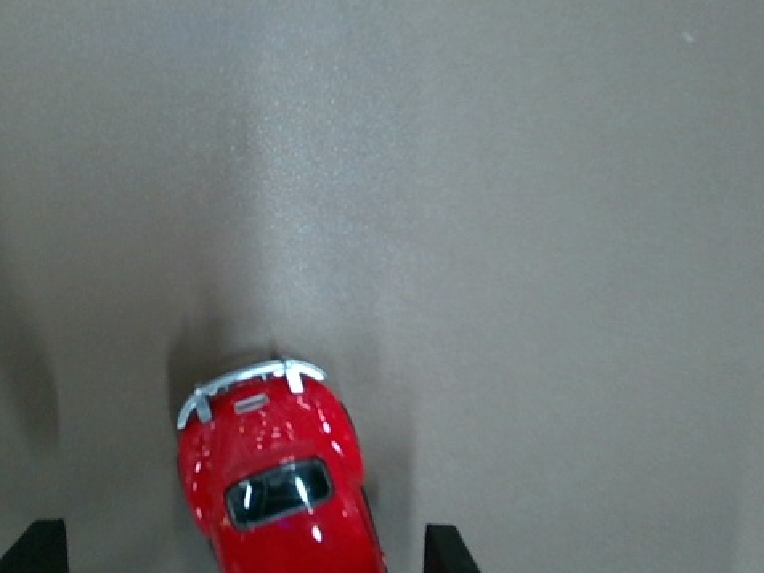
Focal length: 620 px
| fingertip distance (the toy at pixel column 297, row 556) | 2.5 cm |
